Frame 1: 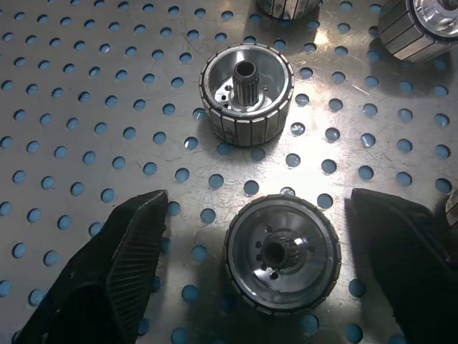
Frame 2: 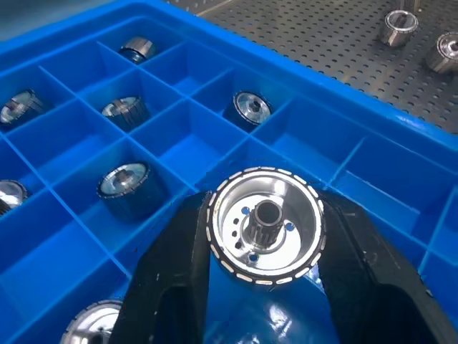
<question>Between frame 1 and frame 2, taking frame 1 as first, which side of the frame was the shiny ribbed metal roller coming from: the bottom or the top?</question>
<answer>the top</answer>
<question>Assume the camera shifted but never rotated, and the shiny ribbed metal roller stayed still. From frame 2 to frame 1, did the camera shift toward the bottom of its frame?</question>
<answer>yes</answer>
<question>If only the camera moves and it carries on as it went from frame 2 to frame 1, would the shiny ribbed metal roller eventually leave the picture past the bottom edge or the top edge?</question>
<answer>the top edge</answer>
